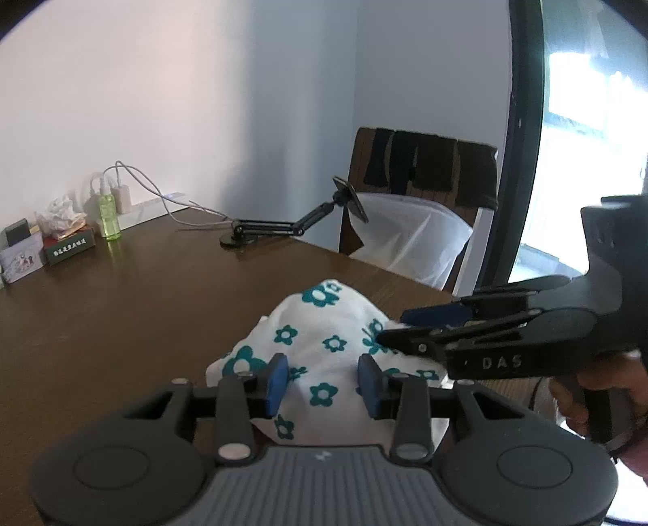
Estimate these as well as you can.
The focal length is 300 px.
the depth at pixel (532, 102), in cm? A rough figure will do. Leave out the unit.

68

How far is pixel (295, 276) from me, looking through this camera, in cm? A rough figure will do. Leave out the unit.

35

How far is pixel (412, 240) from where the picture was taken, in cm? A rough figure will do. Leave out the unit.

60

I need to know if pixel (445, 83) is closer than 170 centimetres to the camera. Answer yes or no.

yes

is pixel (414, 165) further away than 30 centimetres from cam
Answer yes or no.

yes

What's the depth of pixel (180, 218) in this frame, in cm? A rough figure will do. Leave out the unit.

55

